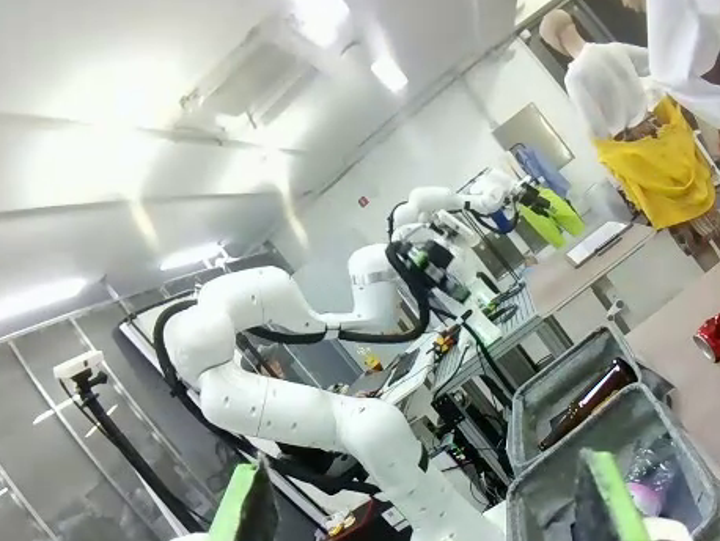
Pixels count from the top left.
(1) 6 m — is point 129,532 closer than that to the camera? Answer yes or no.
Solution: Yes.
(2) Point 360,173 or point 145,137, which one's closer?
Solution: Point 145,137.
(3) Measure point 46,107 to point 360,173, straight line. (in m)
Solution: 3.52 m.
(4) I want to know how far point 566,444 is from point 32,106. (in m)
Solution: 2.69 m.
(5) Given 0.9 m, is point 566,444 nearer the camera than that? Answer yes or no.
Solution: Yes.
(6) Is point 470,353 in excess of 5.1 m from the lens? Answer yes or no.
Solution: No.
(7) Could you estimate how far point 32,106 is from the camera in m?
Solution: 2.34 m.
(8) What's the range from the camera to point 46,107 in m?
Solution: 2.43 m.
